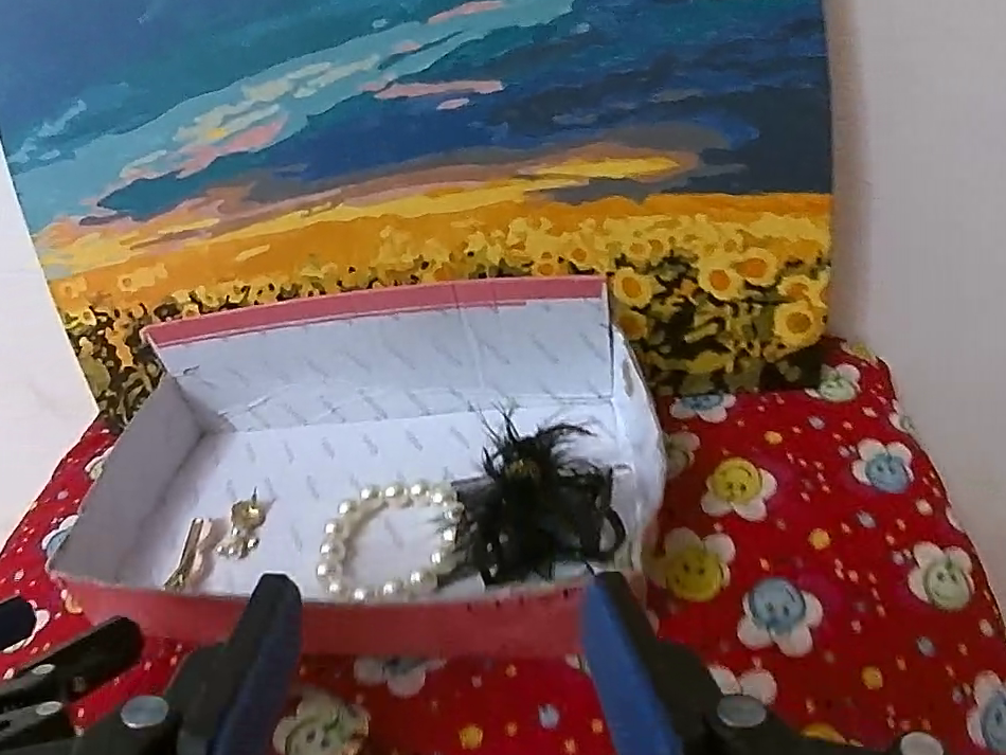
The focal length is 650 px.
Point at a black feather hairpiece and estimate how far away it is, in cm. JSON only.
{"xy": [539, 507], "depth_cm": 26.8}
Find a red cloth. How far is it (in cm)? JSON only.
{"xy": [815, 564], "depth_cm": 25.1}
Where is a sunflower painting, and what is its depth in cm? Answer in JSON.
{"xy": [463, 0], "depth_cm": 26.4}
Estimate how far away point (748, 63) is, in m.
0.254
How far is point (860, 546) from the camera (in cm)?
24.9
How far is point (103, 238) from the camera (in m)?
0.365
